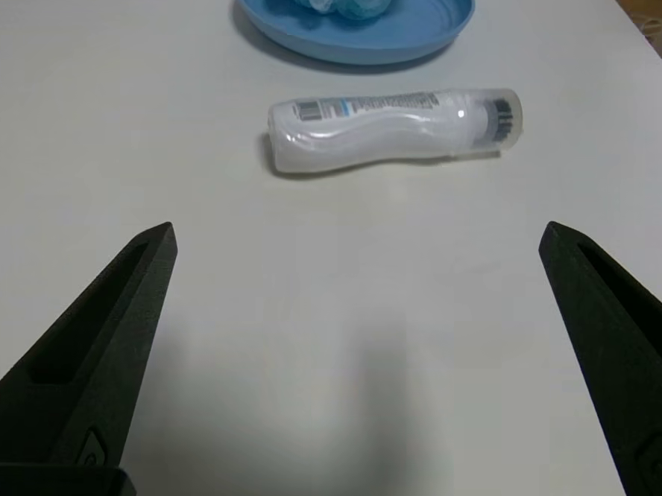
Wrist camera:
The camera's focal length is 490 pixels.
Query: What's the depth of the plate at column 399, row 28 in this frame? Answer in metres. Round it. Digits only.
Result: 0.41
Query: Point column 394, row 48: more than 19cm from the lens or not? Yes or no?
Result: Yes.
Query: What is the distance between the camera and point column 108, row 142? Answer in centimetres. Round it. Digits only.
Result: 30
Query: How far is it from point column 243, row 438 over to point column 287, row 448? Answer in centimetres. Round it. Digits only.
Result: 2
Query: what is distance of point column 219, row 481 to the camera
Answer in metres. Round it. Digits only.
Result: 0.18
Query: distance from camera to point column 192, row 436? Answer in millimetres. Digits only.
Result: 194
